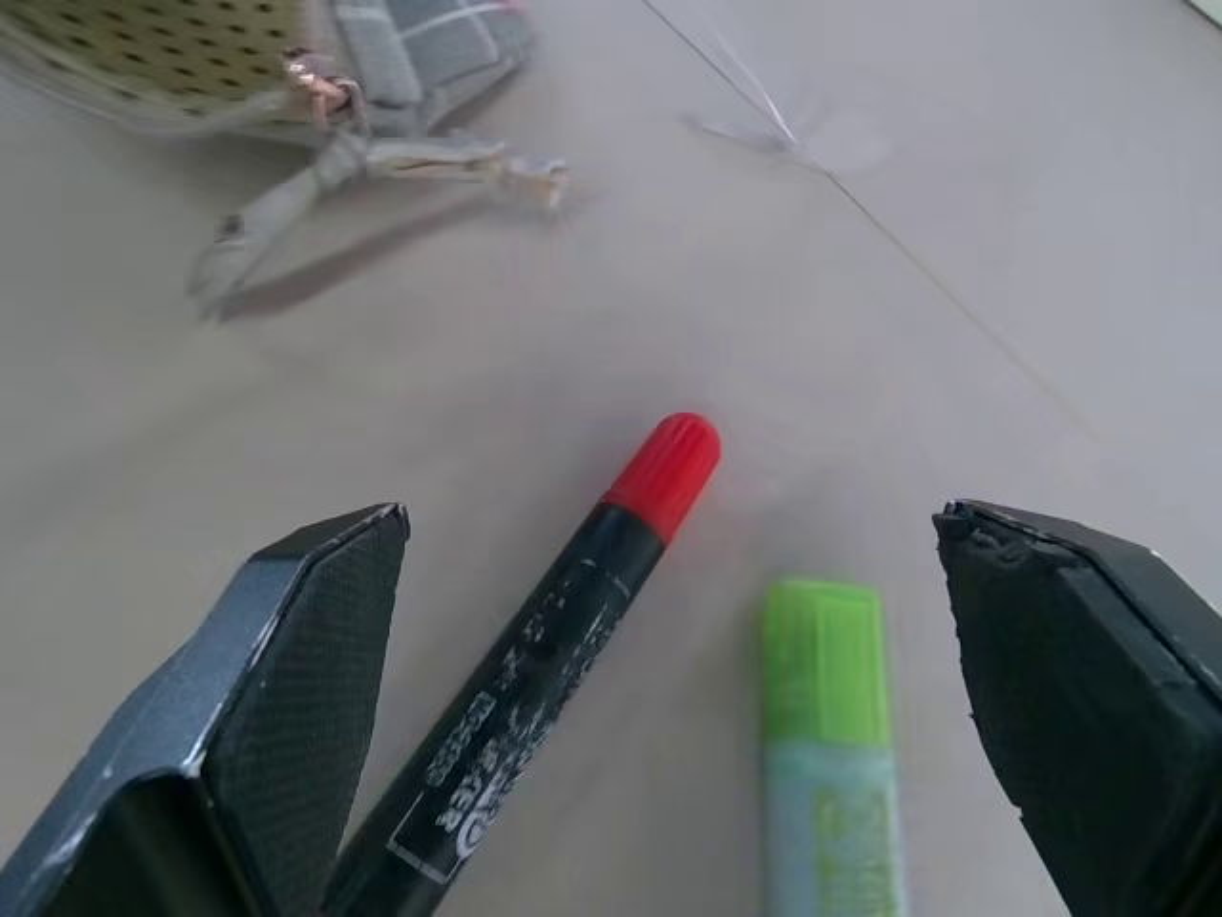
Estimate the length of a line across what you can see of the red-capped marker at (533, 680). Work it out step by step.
Actual size ≈ 1.6 cm
Edges: (490, 651), (566, 702)
Apparent size = √((566 − 490)² + (702 − 651)²) = 92 px
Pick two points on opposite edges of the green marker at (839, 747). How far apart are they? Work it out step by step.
Actual size ≈ 2.4 cm
Edges: (762, 749), (890, 746)
Apparent size = √((890 − 762)² + (749 − 746)²) = 128 px
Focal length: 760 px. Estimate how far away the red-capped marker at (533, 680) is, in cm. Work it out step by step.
Distance from the camera = focal length × actual size / apparent size = 760 × 1.6 / 92 = 13.2 cm
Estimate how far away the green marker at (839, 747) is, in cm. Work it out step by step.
Distance from the camera = focal length × actual size / apparent size = 760 × 2.4 / 128 = 14.2 cm
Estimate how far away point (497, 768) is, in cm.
12.6
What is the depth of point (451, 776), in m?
0.123
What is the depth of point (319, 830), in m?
0.071
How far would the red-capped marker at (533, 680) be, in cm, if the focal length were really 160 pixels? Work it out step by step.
Distance from the camera = focal length × actual size / apparent size = 160 × 1.6 / 92 = 2.8 cm
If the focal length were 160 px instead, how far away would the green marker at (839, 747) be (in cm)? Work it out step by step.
Distance from the camera = focal length × actual size / apparent size = 160 × 2.4 / 128 = 3.0 cm
